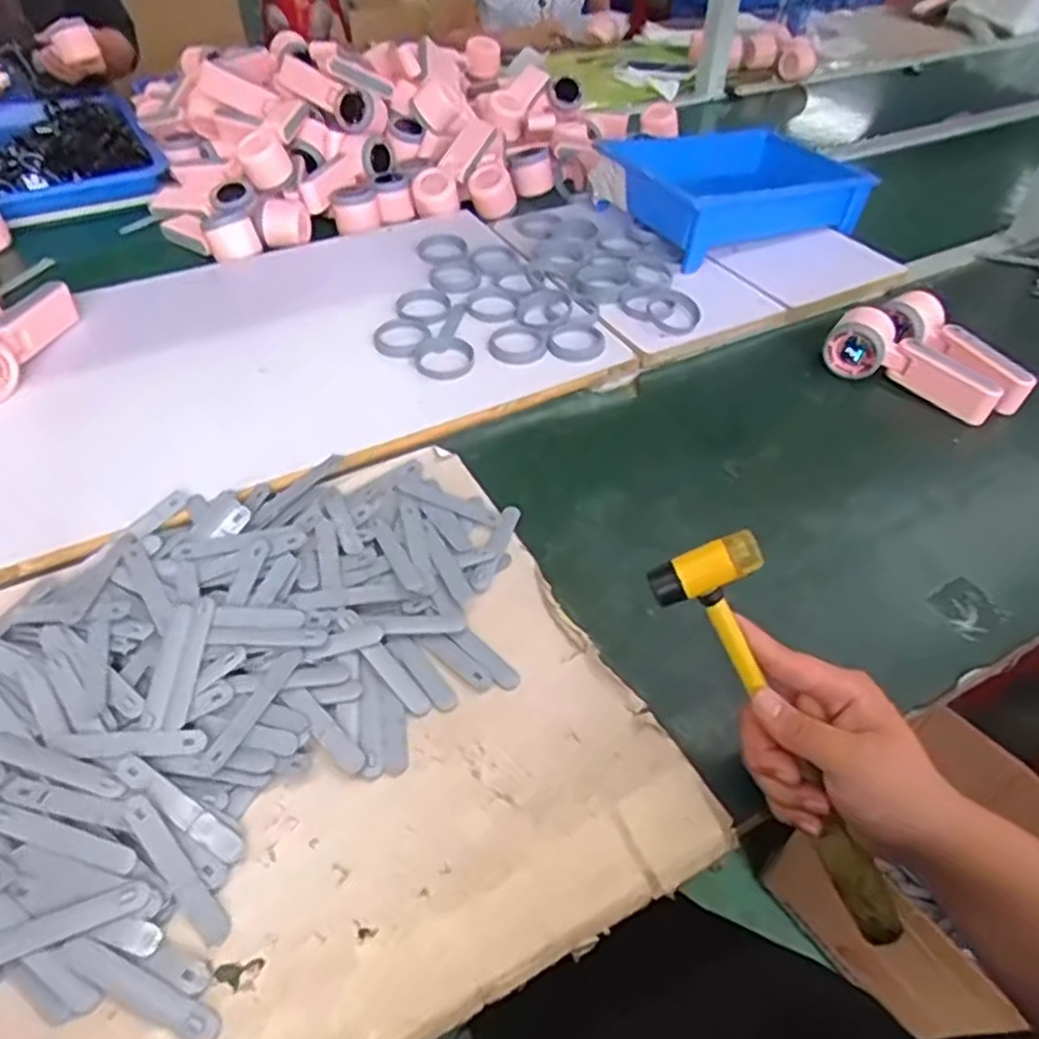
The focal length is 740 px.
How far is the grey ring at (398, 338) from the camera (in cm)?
76.3
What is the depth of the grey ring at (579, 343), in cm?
77.1
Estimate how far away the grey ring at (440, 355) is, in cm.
74.7
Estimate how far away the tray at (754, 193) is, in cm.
95.4
